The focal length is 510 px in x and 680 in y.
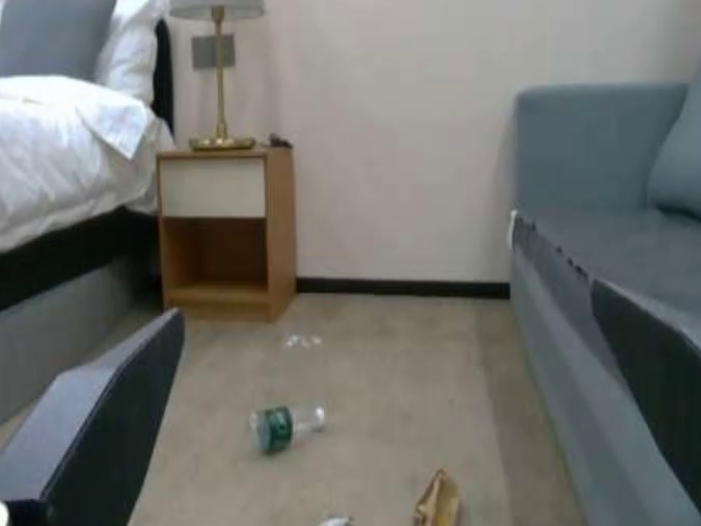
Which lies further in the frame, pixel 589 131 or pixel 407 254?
pixel 407 254

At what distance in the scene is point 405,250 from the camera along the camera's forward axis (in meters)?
1.952

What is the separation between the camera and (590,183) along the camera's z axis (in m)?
1.634

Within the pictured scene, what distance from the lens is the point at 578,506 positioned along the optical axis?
0.893 meters

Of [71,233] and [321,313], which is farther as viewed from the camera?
[321,313]

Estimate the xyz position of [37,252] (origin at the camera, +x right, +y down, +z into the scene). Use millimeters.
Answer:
(-788, -21, 1278)

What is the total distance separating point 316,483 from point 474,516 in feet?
0.948

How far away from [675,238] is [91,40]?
1.767 metres

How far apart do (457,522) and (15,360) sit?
3.389 feet

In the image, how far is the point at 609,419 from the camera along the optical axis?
661 mm

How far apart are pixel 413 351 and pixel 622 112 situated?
2.853 ft

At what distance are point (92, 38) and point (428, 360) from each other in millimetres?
1360

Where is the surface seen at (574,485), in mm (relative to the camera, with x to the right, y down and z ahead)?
(377, 281, 859)

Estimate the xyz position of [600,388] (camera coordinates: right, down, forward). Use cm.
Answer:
(34.4, 12.9, 70.1)

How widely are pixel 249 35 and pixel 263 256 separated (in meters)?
0.631

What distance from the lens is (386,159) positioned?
6.271 ft

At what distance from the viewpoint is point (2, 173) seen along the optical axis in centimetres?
111.5

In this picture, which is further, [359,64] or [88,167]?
[359,64]

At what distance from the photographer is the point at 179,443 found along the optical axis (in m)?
1.091

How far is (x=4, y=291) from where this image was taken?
1.179 m

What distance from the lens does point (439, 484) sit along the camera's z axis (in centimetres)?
85.1
